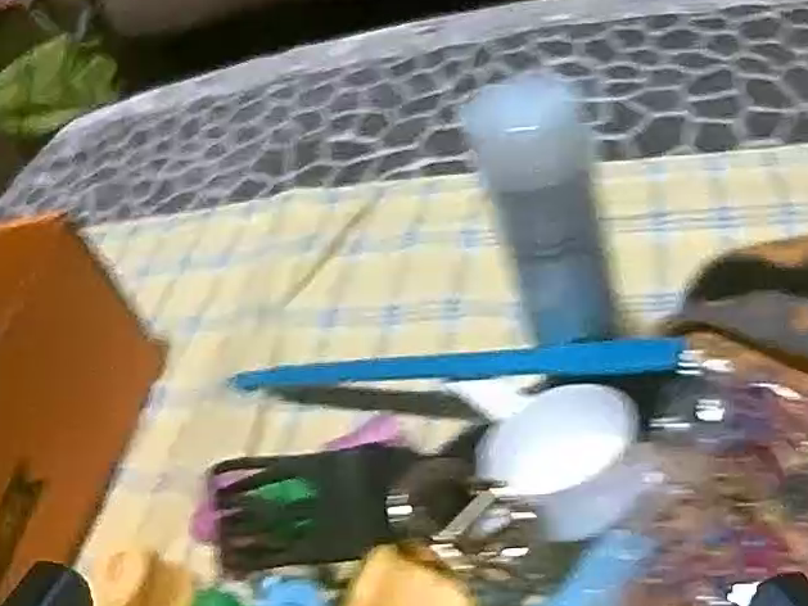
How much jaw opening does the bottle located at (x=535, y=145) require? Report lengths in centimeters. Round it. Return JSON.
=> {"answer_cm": 3}
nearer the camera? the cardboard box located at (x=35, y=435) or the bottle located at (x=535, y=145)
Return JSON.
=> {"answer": "bottle"}
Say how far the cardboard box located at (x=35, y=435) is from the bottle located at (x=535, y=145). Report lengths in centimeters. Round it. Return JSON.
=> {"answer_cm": 21}
